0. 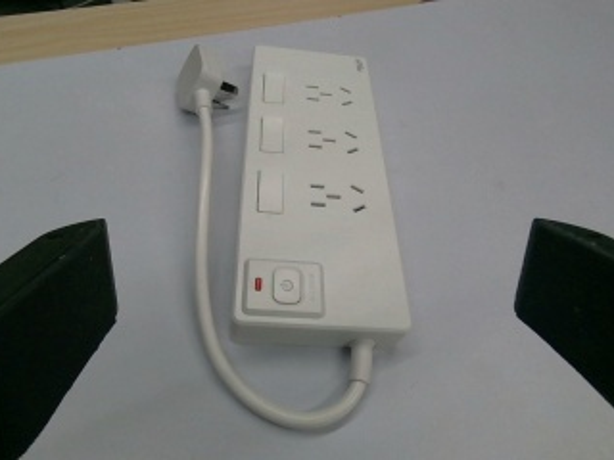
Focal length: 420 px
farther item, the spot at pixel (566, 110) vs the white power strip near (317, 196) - The spot at pixel (566, 110)
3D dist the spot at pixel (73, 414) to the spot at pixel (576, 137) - 15.5 in
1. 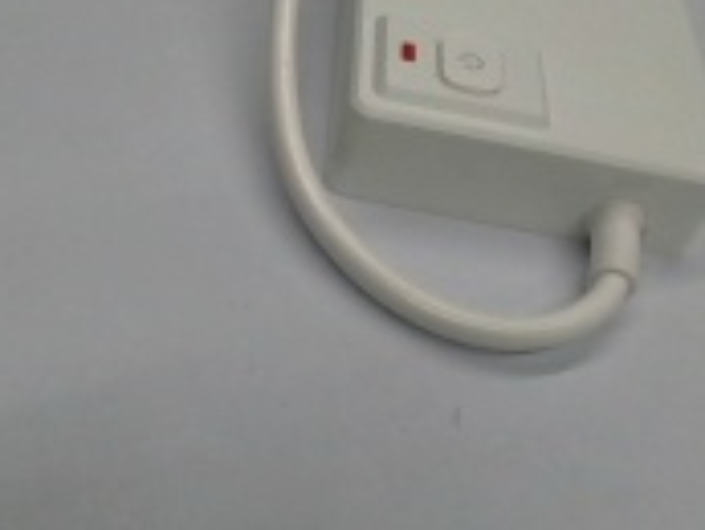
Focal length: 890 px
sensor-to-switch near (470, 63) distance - 7.9 in
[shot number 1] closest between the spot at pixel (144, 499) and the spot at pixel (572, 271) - The spot at pixel (144, 499)
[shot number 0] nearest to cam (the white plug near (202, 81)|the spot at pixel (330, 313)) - The spot at pixel (330, 313)
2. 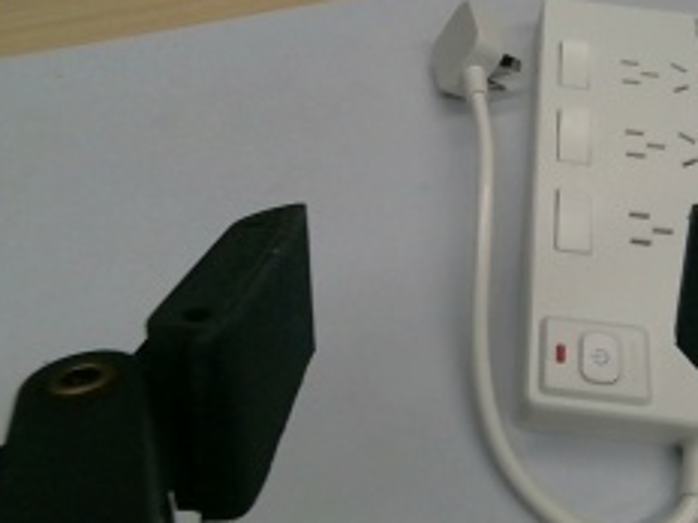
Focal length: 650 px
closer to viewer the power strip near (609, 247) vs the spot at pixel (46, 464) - The spot at pixel (46, 464)
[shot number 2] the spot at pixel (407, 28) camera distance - 13.4 in
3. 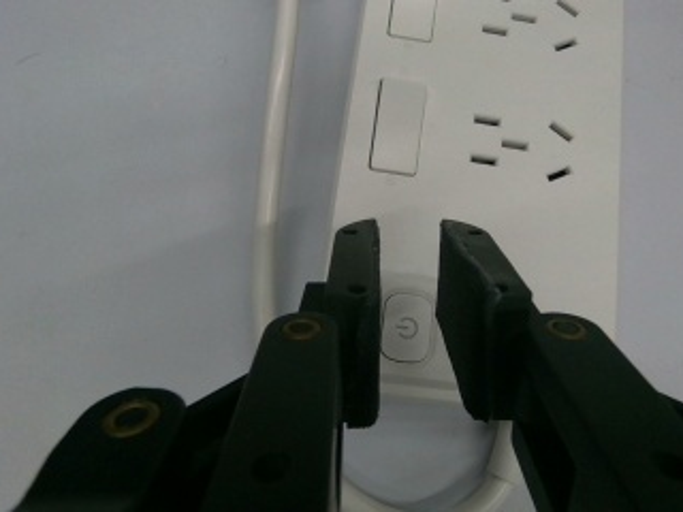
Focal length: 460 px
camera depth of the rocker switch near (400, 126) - 5.3 in
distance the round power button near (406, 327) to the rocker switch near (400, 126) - 2.3 in
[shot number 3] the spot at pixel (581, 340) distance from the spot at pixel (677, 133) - 5.5 in
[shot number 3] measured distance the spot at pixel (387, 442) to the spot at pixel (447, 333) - 2.3 in
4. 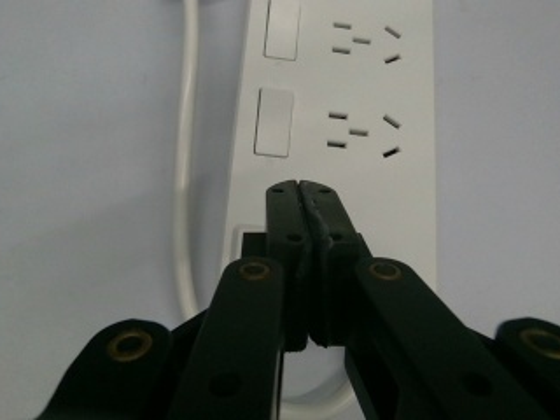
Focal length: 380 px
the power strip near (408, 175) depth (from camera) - 6.2 in
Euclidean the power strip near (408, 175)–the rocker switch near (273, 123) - 2.3 in
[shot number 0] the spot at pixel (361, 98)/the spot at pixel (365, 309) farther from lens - The spot at pixel (361, 98)
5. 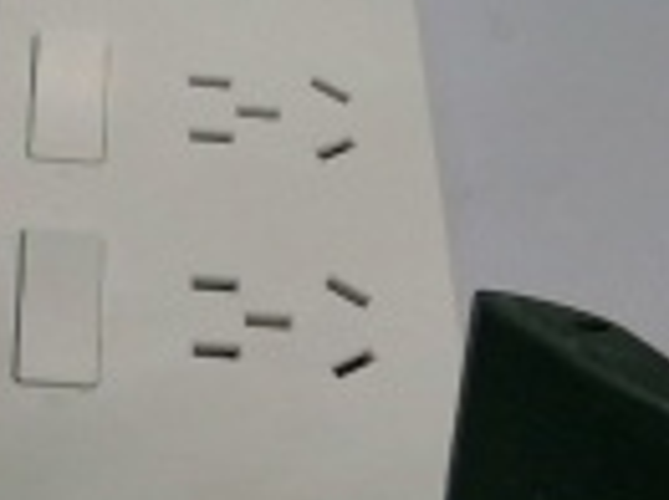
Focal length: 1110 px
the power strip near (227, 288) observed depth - 7.6 in
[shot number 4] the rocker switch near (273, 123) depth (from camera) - 6.1 in
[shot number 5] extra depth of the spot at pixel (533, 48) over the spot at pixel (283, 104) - 2.3 in
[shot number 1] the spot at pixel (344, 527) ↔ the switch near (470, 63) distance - 4.2 in
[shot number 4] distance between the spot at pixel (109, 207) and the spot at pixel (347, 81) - 4.6 in
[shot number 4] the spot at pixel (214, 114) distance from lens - 7.0 in
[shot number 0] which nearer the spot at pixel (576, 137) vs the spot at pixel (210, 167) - The spot at pixel (210, 167)
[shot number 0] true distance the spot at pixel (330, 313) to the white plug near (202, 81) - 6.7 in
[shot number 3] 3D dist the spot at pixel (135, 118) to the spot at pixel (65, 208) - 1.4 in
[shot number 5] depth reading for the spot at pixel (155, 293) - 7.3 in
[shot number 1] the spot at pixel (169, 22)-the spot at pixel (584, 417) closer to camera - The spot at pixel (584, 417)
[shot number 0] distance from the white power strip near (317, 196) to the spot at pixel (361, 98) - 3.7 in
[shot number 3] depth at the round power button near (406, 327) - 4.8 in
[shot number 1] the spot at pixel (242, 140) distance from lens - 8.2 in
